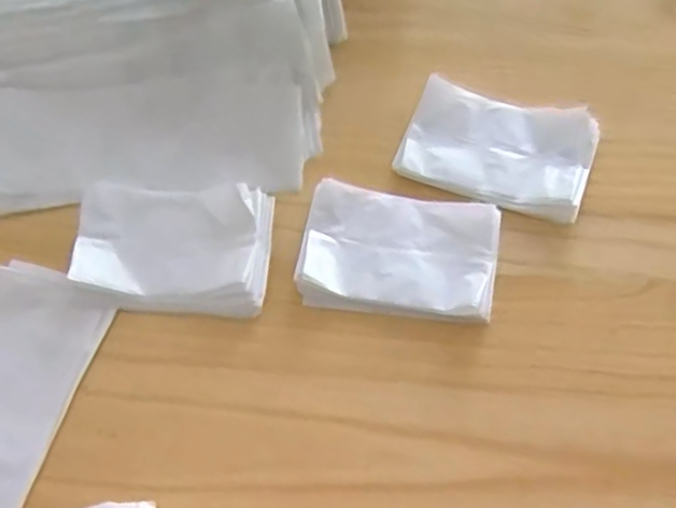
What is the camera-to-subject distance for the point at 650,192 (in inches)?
19.72

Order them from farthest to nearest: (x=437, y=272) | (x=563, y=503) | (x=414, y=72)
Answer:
(x=414, y=72)
(x=437, y=272)
(x=563, y=503)

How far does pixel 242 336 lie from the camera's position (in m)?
0.47

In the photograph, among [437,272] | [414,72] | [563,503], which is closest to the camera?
[563,503]

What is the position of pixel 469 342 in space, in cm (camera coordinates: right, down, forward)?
(8.5, 5.7, 45.5)

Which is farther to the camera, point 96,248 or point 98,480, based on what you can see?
point 96,248

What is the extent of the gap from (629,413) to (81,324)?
1.163 ft

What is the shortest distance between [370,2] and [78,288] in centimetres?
32.0

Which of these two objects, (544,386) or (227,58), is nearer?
(544,386)

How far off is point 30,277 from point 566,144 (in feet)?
1.26

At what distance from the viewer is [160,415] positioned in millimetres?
451

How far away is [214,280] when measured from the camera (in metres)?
0.48

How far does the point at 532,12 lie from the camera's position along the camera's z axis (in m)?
0.57

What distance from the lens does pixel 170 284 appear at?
1.587 feet

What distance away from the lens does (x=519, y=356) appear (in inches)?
17.73

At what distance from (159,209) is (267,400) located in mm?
157

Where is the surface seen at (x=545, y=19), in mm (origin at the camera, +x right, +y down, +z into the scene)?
(165, -186, 563)

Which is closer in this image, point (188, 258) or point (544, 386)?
point (544, 386)

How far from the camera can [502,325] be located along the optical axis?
18.09 inches

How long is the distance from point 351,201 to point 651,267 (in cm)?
20.7

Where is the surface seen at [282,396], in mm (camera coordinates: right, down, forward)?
(-36, 91, 454)

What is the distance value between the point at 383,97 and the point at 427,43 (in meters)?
0.06

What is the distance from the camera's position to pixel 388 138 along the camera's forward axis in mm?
529
